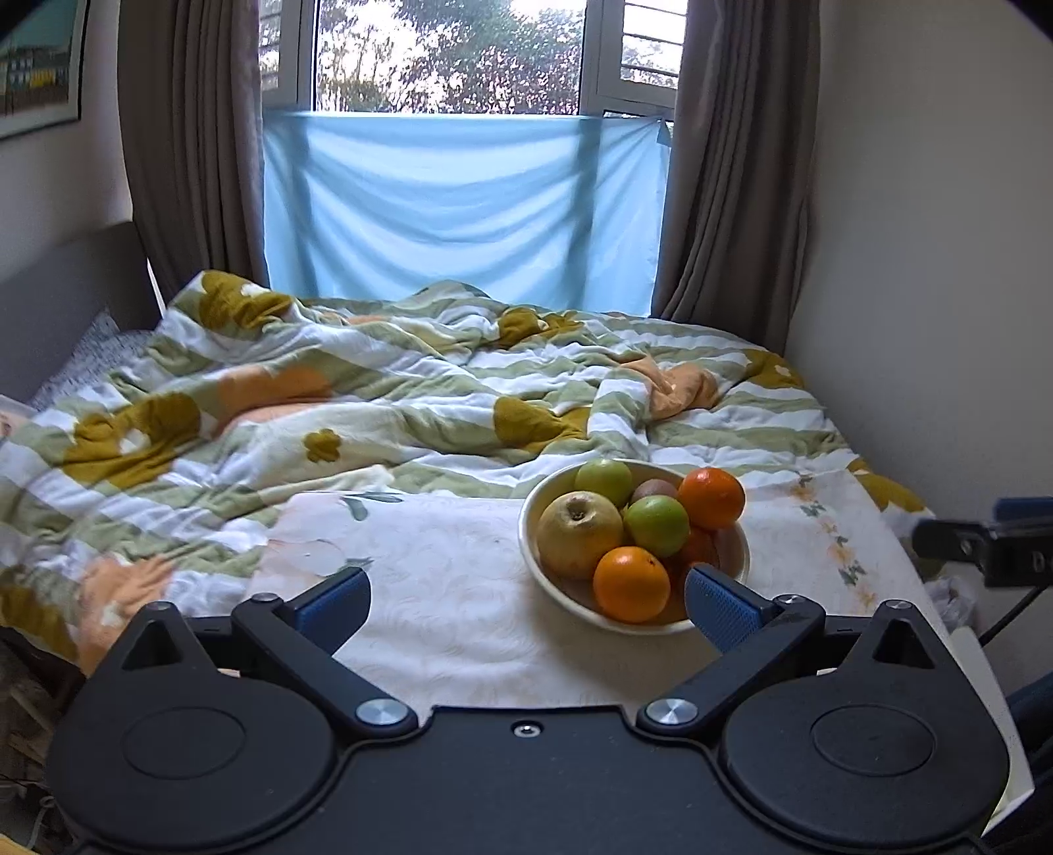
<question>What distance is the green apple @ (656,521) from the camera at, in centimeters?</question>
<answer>The green apple @ (656,521) sits about 36.2 centimeters away.</answer>
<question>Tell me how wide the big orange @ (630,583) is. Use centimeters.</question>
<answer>Something like 5.6 centimeters.</answer>
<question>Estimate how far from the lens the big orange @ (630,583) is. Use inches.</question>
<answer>12.8 inches or so.</answer>
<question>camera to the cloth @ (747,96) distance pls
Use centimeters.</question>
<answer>99.1 centimeters or so.</answer>
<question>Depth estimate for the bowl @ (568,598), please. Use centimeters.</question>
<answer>Roughly 34.1 centimeters.</answer>
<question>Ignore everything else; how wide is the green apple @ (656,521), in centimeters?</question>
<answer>4.7 centimeters or so.</answer>
